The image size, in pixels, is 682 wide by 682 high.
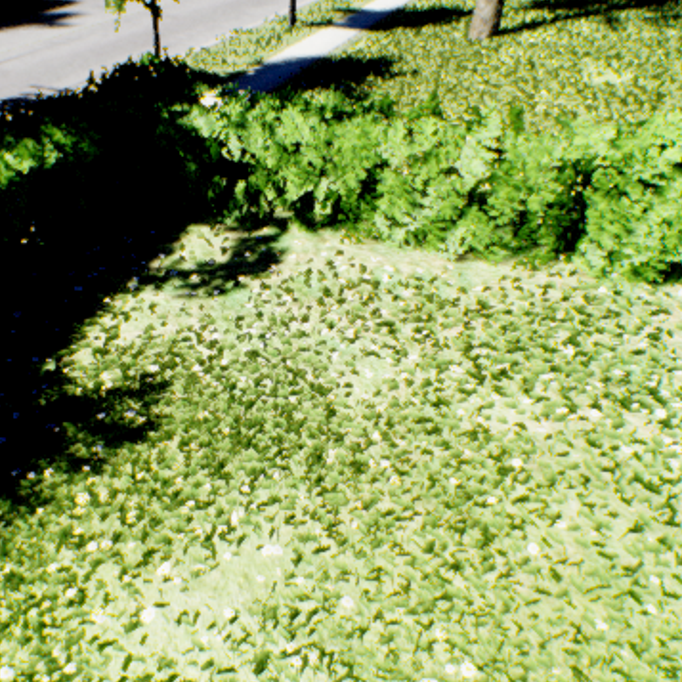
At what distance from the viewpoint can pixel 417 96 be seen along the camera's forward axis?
13.6 meters

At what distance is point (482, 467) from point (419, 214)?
11.7 feet

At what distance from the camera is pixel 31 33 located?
17063 millimetres

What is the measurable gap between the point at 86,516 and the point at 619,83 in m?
14.1

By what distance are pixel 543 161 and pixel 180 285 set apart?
4246 mm

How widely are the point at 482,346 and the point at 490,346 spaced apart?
0.29 ft

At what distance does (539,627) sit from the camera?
380 cm

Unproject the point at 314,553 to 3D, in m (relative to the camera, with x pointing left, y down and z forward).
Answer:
(0.20, 1.46, 4.21)

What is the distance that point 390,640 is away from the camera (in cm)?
373

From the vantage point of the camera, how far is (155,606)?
3.79 meters

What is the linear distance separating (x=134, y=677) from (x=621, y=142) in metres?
6.37

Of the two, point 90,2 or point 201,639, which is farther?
point 90,2

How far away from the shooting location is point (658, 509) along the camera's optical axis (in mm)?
4599

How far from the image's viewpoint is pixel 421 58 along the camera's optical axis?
55.3 ft

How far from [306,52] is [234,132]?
11.2m

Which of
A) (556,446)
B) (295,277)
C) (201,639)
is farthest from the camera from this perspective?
(295,277)

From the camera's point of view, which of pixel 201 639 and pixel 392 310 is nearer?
pixel 201 639

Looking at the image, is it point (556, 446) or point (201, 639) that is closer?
point (201, 639)

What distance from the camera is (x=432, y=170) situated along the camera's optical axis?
7.17 metres

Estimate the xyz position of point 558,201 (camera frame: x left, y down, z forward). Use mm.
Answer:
(-2328, -1524, 7050)

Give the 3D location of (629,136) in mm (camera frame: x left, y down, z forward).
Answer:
(-3090, -2231, 7137)

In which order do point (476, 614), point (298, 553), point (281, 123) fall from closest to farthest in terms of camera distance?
point (476, 614) → point (298, 553) → point (281, 123)

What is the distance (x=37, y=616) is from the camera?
367 cm
